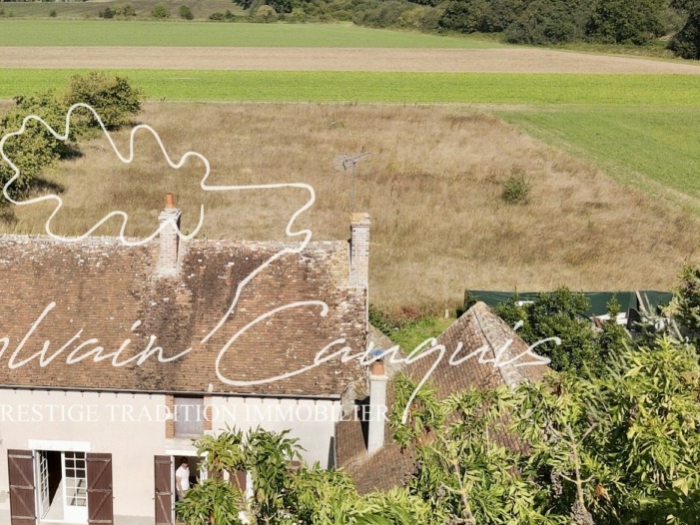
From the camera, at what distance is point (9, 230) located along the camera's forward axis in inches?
1584

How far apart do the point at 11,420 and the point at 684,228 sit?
37279mm

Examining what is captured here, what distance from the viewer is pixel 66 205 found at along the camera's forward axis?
150 ft

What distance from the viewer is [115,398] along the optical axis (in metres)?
20.2

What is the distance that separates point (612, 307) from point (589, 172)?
30089 mm

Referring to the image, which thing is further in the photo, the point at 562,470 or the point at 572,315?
the point at 572,315

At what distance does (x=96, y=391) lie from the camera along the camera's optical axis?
2008 cm

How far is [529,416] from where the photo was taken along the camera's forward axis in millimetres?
11563

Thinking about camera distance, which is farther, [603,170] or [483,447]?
[603,170]

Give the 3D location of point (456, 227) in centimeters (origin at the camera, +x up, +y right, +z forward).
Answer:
(173, 509, 4603)

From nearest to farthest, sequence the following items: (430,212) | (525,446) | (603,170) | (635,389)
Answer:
(635,389) → (525,446) → (430,212) → (603,170)

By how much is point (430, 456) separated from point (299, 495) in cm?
161

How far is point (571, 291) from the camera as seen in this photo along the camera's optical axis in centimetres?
3571

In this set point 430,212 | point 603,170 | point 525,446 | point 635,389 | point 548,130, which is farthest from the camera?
point 548,130

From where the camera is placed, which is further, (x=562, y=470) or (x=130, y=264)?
(x=130, y=264)

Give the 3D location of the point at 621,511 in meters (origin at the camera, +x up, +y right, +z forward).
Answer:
(-2.68, 2.87, 10.41)

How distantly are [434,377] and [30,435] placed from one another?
9515 mm

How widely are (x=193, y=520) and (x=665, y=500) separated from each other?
4824 millimetres

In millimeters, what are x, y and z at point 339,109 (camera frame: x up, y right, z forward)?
(12677, -1010, 76263)

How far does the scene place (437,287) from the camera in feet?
122

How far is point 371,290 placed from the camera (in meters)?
36.7

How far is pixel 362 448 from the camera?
2042cm

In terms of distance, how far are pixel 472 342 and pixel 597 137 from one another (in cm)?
5391
